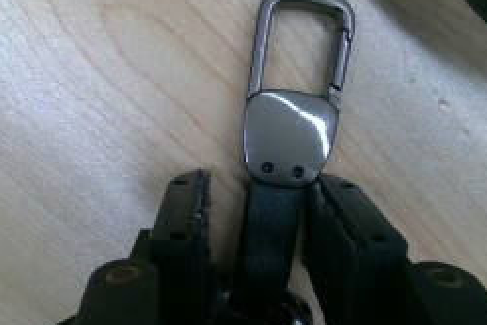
(1) To crop the grey metal snap clip at column 300, row 40 out of the photo while keeping the black strap at column 267, row 243, which edge should you trim from: top or bottom?
1: bottom
2: top
Solution: 2
(2) If this photo were flipped upside down, would the black strap at column 267, row 243 appear above the grey metal snap clip at column 300, row 40?
1: no
2: yes
Solution: 2
